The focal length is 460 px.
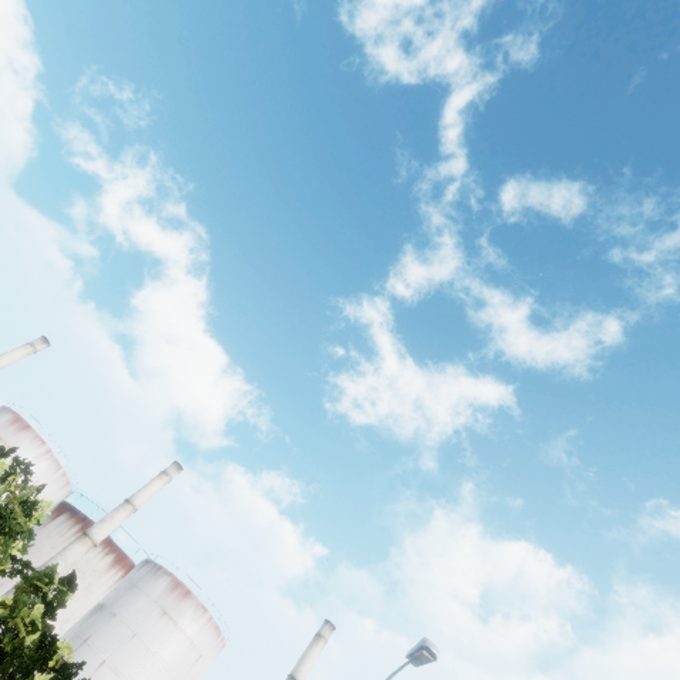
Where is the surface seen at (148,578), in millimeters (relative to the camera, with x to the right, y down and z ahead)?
(-19706, 24449, 46440)

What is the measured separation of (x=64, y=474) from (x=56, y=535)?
36.8 m

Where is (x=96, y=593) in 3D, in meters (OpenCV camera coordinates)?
(-39.63, 41.14, 73.36)

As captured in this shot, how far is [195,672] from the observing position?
44.5m

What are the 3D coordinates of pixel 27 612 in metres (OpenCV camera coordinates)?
(-16.14, 14.06, 23.38)

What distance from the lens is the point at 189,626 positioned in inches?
1746

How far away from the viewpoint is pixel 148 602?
145 ft

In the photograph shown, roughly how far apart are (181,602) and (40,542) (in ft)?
157

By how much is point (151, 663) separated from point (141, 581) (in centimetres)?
763

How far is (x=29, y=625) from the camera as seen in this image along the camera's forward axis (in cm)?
2398

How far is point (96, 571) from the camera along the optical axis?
247 feet

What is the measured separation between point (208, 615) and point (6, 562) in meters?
30.7

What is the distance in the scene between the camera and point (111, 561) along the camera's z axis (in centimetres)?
7684

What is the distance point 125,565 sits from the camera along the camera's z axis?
77312mm

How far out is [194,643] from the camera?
145 ft

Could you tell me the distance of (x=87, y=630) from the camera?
42.5m
